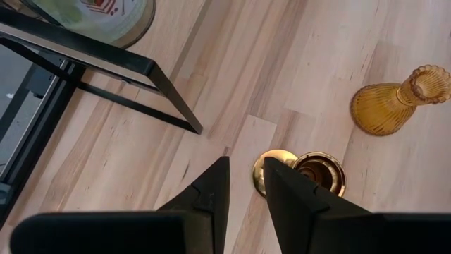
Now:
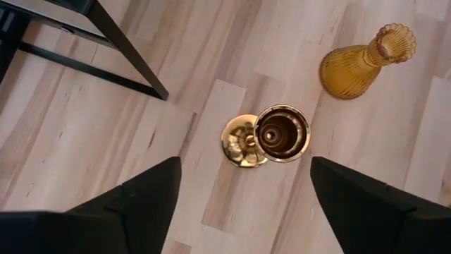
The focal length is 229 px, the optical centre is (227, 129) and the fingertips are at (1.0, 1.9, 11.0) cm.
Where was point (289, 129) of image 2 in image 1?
[324, 174]
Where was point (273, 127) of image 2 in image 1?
[308, 170]
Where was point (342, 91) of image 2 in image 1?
[375, 128]
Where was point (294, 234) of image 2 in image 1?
out of view
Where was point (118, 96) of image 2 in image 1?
[156, 129]
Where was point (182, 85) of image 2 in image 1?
[215, 120]
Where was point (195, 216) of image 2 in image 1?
[227, 249]
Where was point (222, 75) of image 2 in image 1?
[253, 111]
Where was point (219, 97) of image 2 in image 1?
[250, 132]
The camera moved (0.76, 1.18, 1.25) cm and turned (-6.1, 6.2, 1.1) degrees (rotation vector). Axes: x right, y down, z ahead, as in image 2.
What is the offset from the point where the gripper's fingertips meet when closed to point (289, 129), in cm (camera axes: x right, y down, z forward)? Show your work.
Match in image 1: (324, 174)
Lens distortion: small
Corrected for the turn = (324, 174) rotated by (6.1, -6.2, -1.1) degrees = (295, 146)
Shift in y = 146 - 129 = 17 px
Pixels from centre = 146 - 129 = 17 px
Depth = (focal length * move down - pixels from centre * move ahead) / shift = (229 * 1.18 - 17 * 1.25) / 17 = (270.22 - 21.25) / 17 = 248.97 / 17 = 14.6 cm
Right of the camera = (x - centre x) * depth / focal length = (289 - 227) * 14.6 / 229 = 4.0 cm
Down from the camera = (y - centre y) * depth / focal length = (129 - 129) * 14.6 / 229 = 0.0 cm
Offset = (right, down, depth) - fingertips = (4.0, 0.0, 14.6) - (1.0, 1.9, 11.0) = (3.0, -1.9, 3.6) cm
Between the fingers? no
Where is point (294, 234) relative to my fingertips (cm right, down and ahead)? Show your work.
Match in image 1: out of view, so can't triangulate
Estimated depth: about 28.0 cm
Right of the camera: about 8.3 cm
Down from the camera: about 13.0 cm
Offset = (right, down, depth) - fingertips = (8.3, 13.0, 28.0) - (1.0, 1.9, 11.0) = (7.3, 11.1, 17.0) cm
Between the fingers? no
